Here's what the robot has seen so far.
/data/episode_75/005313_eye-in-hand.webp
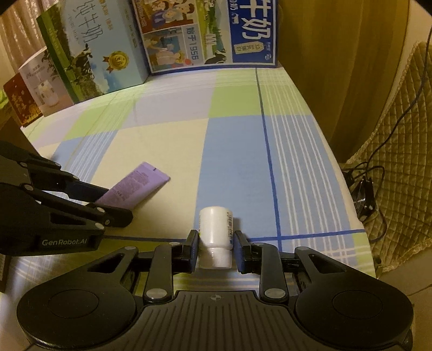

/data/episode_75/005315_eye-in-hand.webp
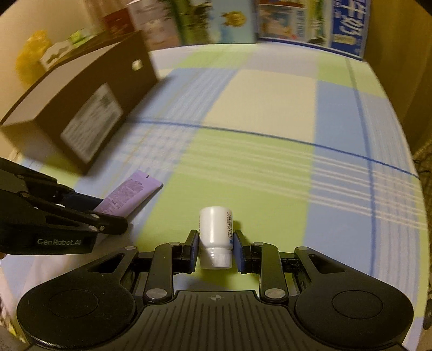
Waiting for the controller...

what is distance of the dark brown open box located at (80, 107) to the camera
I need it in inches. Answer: 8.1in
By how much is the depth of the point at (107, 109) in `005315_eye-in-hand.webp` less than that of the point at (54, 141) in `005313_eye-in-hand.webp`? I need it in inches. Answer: 2.1in
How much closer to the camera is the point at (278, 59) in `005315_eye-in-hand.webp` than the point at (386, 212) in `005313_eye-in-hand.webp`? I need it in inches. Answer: 4.7in
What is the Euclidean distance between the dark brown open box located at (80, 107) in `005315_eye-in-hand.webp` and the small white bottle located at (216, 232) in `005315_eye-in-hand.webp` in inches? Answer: 9.2in
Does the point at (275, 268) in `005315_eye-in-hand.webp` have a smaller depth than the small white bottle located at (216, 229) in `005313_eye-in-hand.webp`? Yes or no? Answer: yes
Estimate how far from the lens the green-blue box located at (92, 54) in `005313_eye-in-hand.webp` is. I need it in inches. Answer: 11.5in
